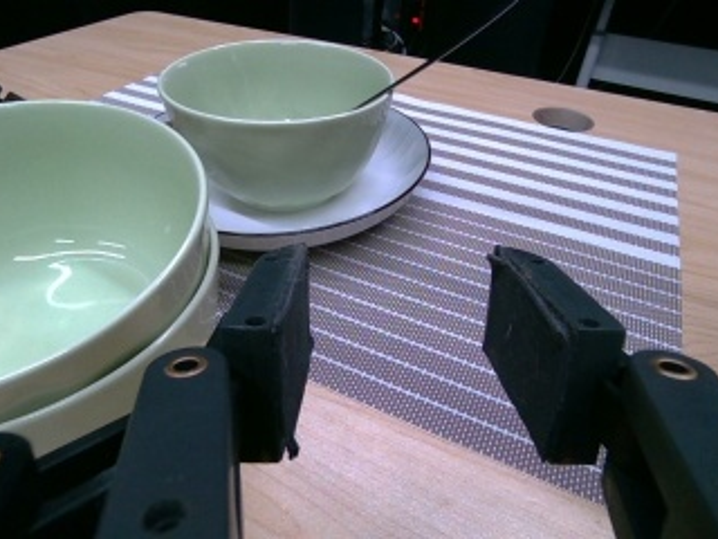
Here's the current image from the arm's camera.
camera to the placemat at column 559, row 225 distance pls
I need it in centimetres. Roughly 28.6 centimetres.
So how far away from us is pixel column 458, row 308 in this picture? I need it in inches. Estimated at 9.2 inches.
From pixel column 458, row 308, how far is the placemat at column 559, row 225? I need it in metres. The distance is about 0.099 metres.
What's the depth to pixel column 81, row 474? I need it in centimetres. The depth is 6.5 centimetres.
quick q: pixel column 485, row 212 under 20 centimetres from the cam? no
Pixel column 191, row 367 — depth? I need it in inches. That's 2.8 inches.
